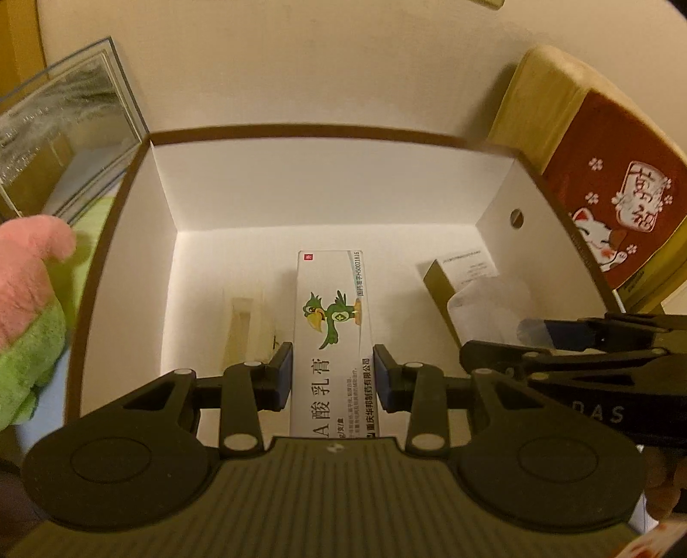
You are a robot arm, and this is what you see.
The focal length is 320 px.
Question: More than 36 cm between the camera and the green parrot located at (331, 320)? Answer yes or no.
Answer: No

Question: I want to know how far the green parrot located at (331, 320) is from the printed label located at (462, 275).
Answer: 16.1 cm

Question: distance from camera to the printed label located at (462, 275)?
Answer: 26.6 cm

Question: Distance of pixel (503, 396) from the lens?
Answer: 7.9 cm

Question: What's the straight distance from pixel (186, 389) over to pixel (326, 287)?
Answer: 9.9 cm

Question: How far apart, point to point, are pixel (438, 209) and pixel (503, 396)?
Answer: 27.2 cm

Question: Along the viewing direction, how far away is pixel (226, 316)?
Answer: 22.5 cm

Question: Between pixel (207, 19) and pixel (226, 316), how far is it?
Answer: 33.5 cm

